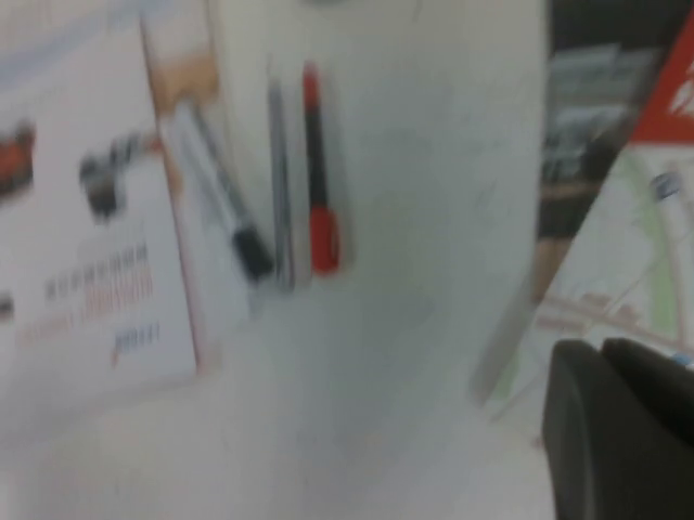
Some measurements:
Estimate the true distance between the point at (52, 134) and the point at (506, 115).
=> 0.33 metres
Which is further into the scene, the point at (300, 196) or the point at (692, 288)?
=> the point at (300, 196)
Range to the point at (388, 247)?
=> 0.36 metres
I'd like to know which is nearer the camera: the point at (506, 115) or the point at (52, 134).
=> the point at (506, 115)
